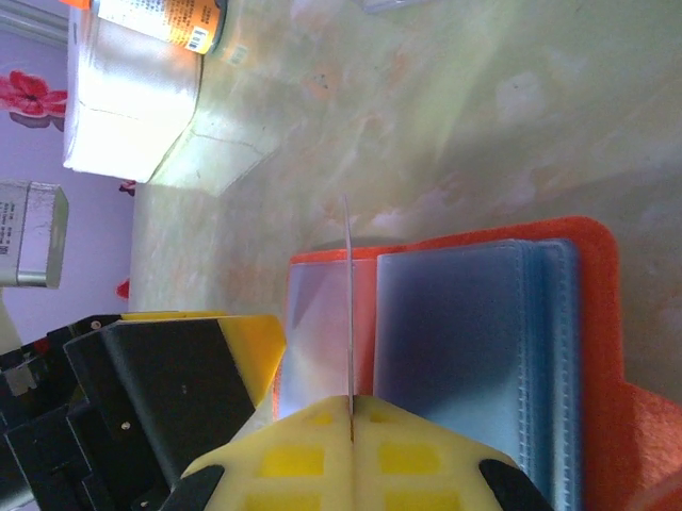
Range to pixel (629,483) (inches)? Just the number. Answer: 3.3
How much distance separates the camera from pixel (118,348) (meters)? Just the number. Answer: 0.128
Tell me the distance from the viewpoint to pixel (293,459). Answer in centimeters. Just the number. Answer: 7.1
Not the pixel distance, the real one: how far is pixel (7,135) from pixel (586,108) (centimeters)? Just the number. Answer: 76.4
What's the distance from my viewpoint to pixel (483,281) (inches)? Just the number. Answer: 3.9
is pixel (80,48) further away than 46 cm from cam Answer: No
